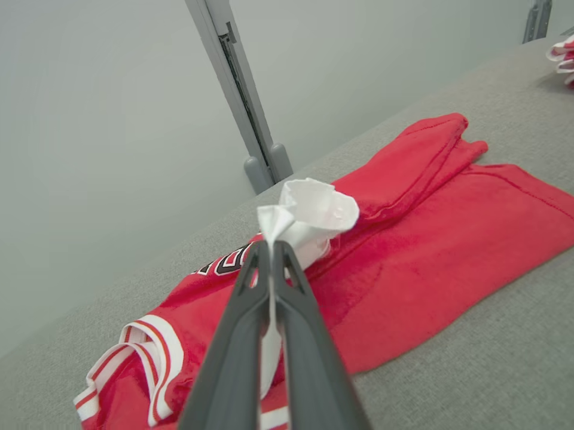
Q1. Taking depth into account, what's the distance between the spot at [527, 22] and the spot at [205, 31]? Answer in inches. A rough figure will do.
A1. 39

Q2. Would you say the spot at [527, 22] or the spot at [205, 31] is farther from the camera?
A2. spot at [527, 22]

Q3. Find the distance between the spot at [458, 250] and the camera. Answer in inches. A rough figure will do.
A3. 9

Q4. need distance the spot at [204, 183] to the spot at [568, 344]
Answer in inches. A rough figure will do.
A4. 24

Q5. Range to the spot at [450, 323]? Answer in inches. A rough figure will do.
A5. 8

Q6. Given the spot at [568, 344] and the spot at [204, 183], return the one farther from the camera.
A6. spot at [204, 183]

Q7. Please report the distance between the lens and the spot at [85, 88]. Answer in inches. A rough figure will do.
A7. 17

